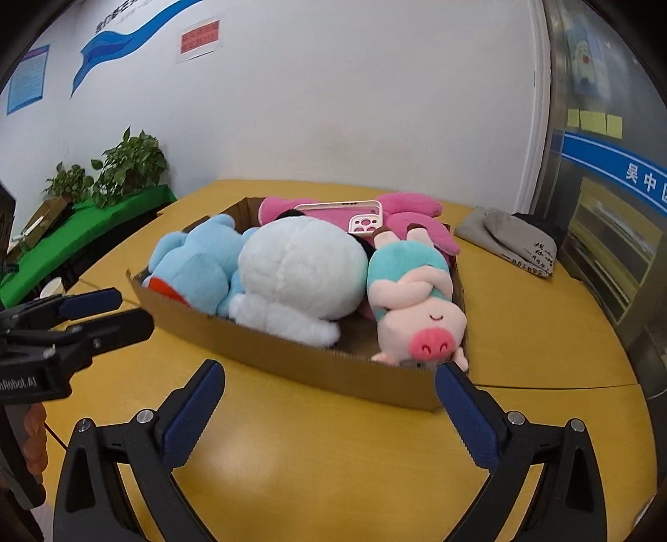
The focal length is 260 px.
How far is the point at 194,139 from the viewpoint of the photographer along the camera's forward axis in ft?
3.01

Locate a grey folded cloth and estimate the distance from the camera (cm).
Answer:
[509,238], 55.7 cm

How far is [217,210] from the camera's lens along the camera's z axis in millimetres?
712

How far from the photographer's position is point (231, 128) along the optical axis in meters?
0.87

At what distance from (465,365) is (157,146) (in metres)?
1.47

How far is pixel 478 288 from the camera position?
448 millimetres

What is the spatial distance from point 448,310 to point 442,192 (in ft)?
2.58

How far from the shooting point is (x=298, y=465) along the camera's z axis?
0.692 ft

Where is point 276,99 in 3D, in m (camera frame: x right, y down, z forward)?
(-0.205, -0.720, 0.770)

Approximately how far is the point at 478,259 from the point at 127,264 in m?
0.83

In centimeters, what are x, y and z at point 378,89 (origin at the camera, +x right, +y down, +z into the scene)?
(16.6, -68.7, 67.9)

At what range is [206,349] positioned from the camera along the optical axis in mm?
323

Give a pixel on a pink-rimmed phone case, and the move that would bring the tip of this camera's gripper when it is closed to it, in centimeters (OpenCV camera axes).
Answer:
(363, 217), offset (5.1, -14.8, 26.2)

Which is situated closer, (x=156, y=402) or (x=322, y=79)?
(x=156, y=402)

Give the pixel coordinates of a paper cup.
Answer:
(52, 288)

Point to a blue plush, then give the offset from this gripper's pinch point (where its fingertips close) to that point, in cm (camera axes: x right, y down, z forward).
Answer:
(196, 267), offset (-17.7, -6.5, 17.8)

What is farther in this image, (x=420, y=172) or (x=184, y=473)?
(x=420, y=172)

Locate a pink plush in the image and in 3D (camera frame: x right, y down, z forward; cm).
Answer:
(413, 204), at (14.2, -14.3, 40.6)

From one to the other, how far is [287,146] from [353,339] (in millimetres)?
846

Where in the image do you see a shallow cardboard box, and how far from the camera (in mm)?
[292, 359], 261 mm

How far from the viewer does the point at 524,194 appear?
0.74 meters

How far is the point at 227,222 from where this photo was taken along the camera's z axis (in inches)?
15.98
